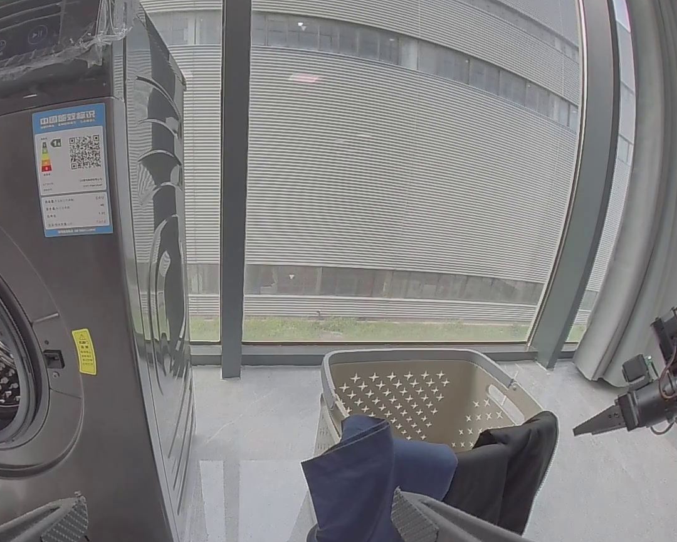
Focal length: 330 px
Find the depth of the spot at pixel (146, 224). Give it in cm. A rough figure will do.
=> 31 cm
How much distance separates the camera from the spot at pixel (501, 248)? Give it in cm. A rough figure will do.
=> 141 cm
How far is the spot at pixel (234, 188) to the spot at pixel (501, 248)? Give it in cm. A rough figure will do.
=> 112 cm
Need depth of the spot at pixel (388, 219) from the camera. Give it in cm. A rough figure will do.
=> 121 cm
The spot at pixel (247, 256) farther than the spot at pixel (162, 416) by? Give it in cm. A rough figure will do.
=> 73 cm
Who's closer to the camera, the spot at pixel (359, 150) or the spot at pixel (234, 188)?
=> the spot at pixel (234, 188)
